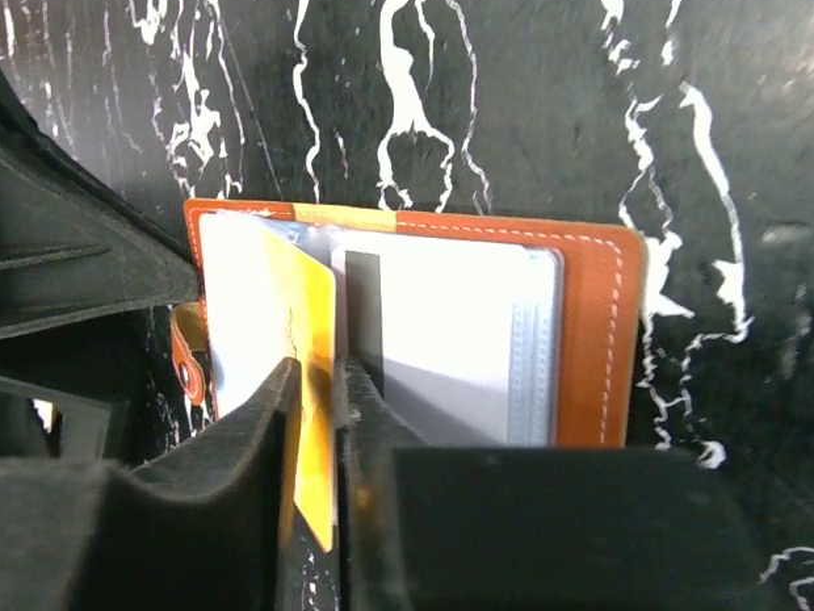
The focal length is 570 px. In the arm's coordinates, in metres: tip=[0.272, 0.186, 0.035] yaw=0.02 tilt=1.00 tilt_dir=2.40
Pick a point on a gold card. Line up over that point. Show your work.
Gold card: pixel (306, 309)
Going straight down, the gripper lands at: (328, 364)
Gap right in the image ≈ -0.010 m
Gap up in the image ≈ 0.013 m
Image right, in the arm's axes = (cos(yaw), sin(yaw)) = (cos(0.02), sin(0.02)) = (1.000, 0.020)
Image up, in the arm's axes = (-sin(yaw), cos(yaw)) = (-0.020, 1.000)
Move = gap right × image right + gap up × image up = -0.010 × (1.000, 0.020) + 0.013 × (-0.020, 1.000) = (-0.010, 0.013) m
New position = tip + move = (0.272, 0.186) + (-0.010, 0.013) = (0.262, 0.199) m
Distance to move = √((-0.010)² + 0.013²) = 0.016 m
Lined up to begin with (within 0.02 m)? 0.016 < 0.02, so yes
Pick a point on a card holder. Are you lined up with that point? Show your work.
Card holder: pixel (591, 335)
Going straight down, the gripper lands at: (328, 364)
Gap right in the image ≈ 0.063 m
Gap up in the image ≈ 0.021 m
Image right, in the arm's axes = (cos(yaw), sin(yaw)) = (cos(0.02), sin(0.02)) = (1.000, 0.020)
Image up, in the arm's axes = (-sin(yaw), cos(yaw)) = (-0.020, 1.000)
Move = gap right × image right + gap up × image up = 0.063 × (1.000, 0.020) + 0.021 × (-0.020, 1.000) = (0.063, 0.022) m
New position = tip + move = (0.272, 0.186) + (0.063, 0.022) = (0.335, 0.208) m
Distance to move = √(0.063² + 0.022²) = 0.067 m
Lined up (within 0.02 m)? 0.067 ≥ 0.02, so no
